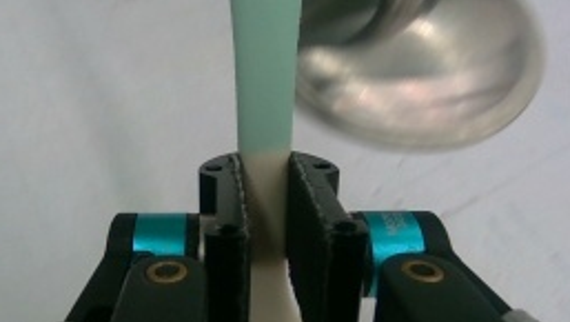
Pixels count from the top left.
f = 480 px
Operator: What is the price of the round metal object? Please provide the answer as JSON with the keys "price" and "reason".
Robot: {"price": null, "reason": "The price cannot be determined from the photo."}
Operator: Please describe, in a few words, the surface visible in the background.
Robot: A plain, pale surface
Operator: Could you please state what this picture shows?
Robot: A black gripper with bright blue accents holds a long, flat object in pale green and off-white, with a blurry, shiny, rounded metal object nearby.
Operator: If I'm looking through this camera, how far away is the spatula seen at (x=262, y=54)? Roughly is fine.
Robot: ~10 centimeters
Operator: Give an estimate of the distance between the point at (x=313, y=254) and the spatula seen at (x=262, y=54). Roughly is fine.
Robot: ~4 centimeters
